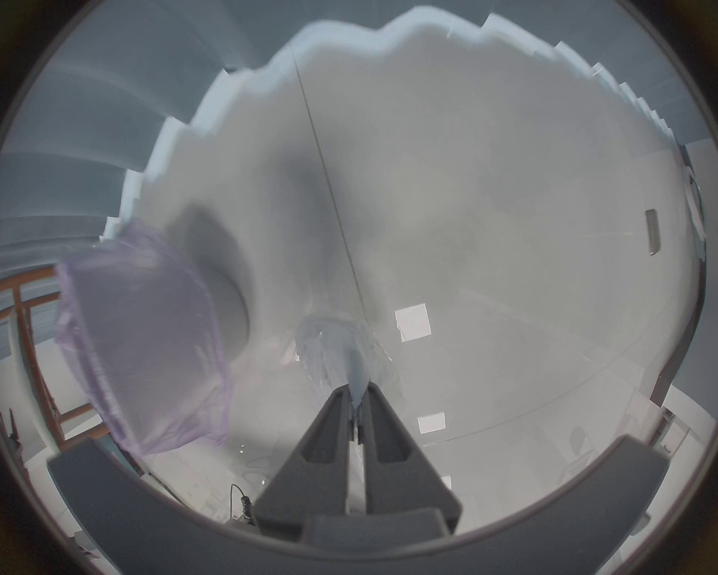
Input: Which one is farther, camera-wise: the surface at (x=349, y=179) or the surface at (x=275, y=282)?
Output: the surface at (x=275, y=282)
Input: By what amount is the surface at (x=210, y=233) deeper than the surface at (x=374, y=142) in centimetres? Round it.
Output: 5 cm
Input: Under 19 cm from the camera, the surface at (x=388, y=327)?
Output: nope
